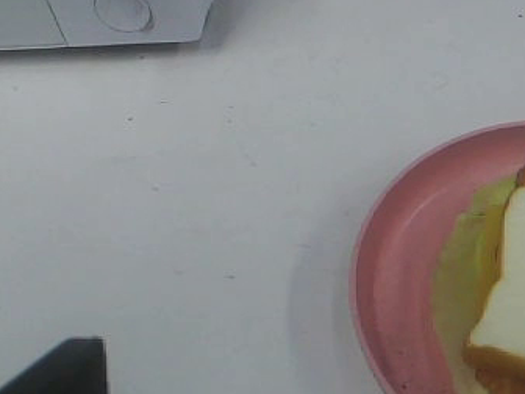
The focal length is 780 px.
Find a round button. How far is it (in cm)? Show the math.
Pixel: (122, 8)
Endpoints: (94, 10), (150, 10)
Size in the image = 150 - 94 = 56 px
Real size ≈ 3.6 cm
Depth = focal length × real size / size in the image = 780 × 3.6 / 56 = 50.1 cm
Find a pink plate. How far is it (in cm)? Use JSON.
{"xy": [403, 235], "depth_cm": 41.7}
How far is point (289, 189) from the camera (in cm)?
46.0
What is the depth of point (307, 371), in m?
0.39
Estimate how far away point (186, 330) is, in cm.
40.6
